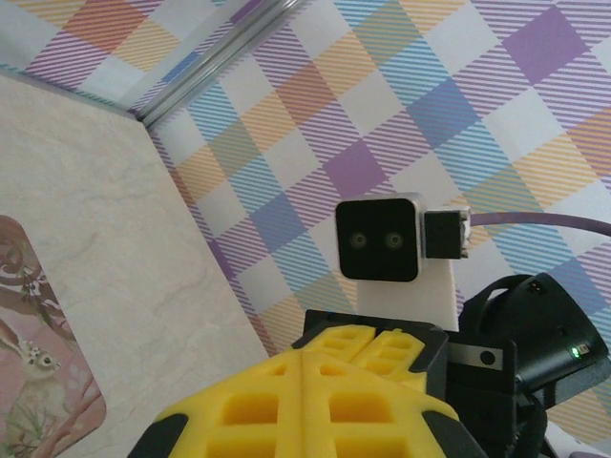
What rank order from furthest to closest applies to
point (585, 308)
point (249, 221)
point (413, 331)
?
point (249, 221)
point (585, 308)
point (413, 331)

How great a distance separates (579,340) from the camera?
0.202 m

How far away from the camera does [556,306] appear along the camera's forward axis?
0.695 ft

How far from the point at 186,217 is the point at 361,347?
59.5cm

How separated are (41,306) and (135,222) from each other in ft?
0.964

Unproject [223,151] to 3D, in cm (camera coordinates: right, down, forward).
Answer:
(-15.4, -16.0, 75.6)

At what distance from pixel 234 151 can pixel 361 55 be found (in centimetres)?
29.8

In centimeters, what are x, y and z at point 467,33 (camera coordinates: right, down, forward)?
(27.8, -32.7, 61.7)

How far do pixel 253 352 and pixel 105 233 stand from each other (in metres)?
0.304

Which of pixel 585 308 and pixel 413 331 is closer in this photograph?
pixel 413 331

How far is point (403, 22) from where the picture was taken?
64.6cm

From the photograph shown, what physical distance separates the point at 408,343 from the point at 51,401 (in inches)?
9.46

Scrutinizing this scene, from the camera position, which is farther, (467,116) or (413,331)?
(467,116)

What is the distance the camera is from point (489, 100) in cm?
61.2

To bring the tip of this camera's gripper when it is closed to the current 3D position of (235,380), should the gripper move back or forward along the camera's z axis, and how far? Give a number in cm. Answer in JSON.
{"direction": "back", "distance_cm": 1.8}

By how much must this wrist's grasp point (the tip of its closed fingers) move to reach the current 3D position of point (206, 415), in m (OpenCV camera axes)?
(-0.016, -0.004, -0.031)

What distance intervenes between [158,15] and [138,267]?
1.318ft

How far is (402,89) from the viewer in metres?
0.651

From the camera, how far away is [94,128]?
59.6 centimetres

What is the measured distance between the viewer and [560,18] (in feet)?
1.892

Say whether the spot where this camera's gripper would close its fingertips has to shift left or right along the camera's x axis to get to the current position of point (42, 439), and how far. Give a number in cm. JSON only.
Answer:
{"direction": "left", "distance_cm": 16.0}

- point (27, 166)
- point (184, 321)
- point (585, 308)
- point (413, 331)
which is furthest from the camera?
point (585, 308)

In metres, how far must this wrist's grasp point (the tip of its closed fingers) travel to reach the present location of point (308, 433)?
0.036

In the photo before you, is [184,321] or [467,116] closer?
[184,321]

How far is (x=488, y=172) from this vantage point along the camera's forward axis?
617 mm

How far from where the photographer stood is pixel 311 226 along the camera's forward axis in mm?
708

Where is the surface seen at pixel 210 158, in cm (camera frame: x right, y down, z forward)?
(-18.3, -14.6, 76.6)
